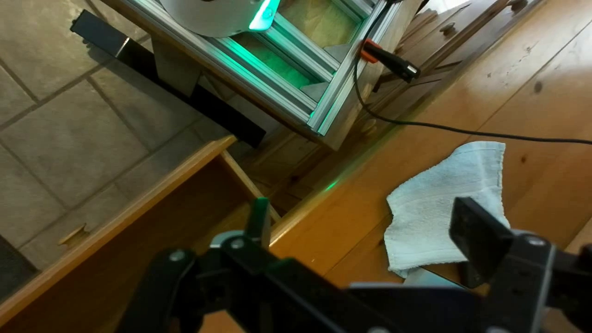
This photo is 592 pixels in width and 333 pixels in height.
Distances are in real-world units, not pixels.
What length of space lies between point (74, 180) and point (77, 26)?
46.8 cm

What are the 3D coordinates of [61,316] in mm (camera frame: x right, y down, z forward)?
(-391, 245, 563)

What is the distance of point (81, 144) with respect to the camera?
1.090m

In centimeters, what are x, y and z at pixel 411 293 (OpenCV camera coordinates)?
(3.2, 3.5, 9.5)

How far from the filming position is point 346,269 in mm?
458

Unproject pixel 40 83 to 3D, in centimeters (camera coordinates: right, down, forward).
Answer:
(-79.0, -26.2, 104.1)

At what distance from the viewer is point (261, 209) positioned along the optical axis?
14.4cm

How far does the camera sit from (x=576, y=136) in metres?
0.600

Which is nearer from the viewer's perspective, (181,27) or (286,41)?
(181,27)

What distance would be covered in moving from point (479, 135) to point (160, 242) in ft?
1.847

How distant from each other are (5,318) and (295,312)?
0.527 meters

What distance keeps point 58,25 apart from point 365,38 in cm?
101.6

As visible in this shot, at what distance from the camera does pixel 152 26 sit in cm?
46.5

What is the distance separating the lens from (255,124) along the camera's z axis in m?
1.120

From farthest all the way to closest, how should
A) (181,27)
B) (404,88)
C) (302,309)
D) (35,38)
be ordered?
(35,38)
(404,88)
(181,27)
(302,309)

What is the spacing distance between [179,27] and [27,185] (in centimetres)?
92.5

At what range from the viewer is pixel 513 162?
0.550m

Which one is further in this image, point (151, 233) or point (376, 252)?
point (151, 233)

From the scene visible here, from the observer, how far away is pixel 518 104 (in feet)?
1.794

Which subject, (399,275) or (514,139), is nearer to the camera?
(399,275)

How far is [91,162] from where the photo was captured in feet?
3.616

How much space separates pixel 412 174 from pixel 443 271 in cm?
16.5

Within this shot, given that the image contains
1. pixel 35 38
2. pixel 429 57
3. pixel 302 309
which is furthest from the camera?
pixel 35 38
